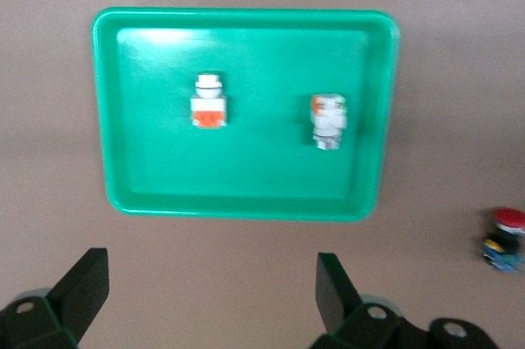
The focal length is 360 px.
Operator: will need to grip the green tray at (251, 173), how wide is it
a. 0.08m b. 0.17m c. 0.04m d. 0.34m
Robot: d
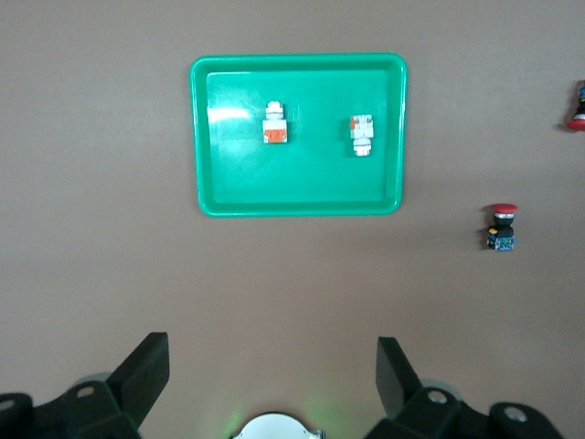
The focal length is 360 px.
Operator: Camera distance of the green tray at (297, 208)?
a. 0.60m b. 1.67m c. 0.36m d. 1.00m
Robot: a
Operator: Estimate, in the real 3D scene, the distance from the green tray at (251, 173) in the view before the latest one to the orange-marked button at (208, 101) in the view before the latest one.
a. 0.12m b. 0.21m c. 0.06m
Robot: a
